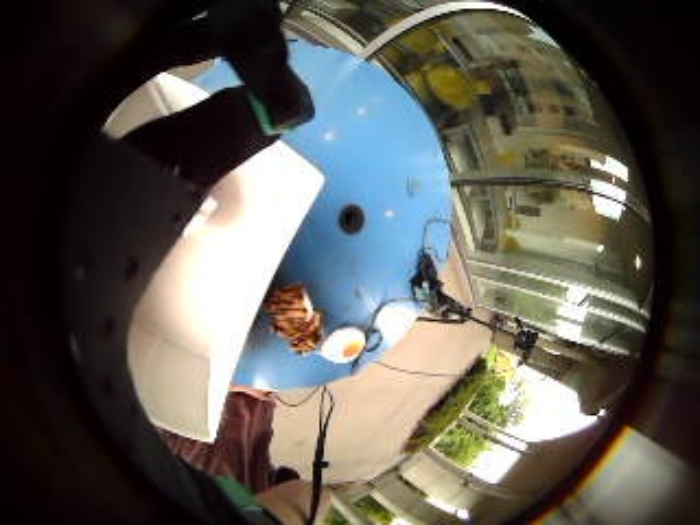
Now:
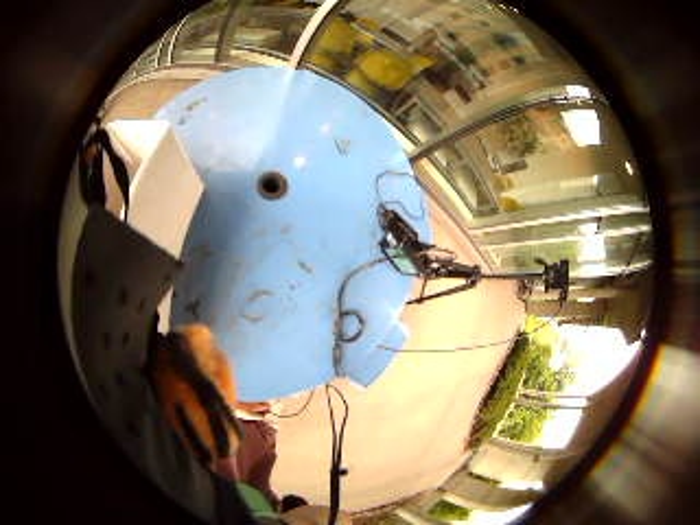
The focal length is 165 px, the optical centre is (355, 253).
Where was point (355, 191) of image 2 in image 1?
[409, 234]
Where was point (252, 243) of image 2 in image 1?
[322, 270]
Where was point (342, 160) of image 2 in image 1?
[407, 203]
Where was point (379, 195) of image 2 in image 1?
[423, 240]
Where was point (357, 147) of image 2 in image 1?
[421, 191]
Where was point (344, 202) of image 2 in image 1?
[399, 243]
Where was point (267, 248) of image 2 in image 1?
[334, 276]
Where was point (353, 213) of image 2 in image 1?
[402, 253]
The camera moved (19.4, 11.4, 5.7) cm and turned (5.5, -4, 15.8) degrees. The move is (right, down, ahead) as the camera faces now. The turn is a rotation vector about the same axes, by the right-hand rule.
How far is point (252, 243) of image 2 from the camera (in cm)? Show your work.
Match in image 1: (322, 270)
Lens distortion: too large to triangulate
Depth ~ 32.5 cm
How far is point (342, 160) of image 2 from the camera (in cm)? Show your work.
Match in image 1: (407, 203)
Lens distortion: too large to triangulate
Depth ~ 43.5 cm
